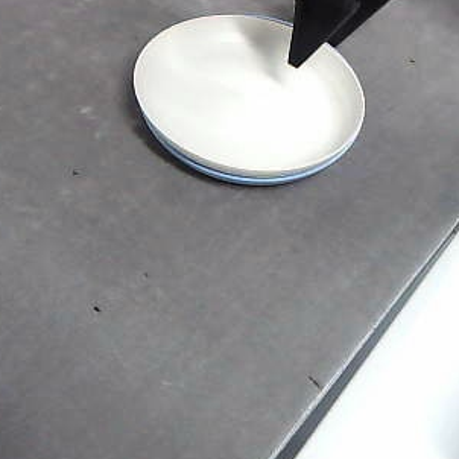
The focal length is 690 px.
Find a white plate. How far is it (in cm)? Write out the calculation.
Pixel: (222, 96)
Endpoints: (139, 98), (364, 98)
Apparent size = 364 - 139 = 225 px
Physical size ≈ 19.7 cm
Distance from the camera = focal length * physical size / apparent size = 690 * 19.7 / 225 = 60.4 cm
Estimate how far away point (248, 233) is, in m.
0.539
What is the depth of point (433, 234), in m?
0.555
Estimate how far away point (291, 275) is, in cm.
51.9
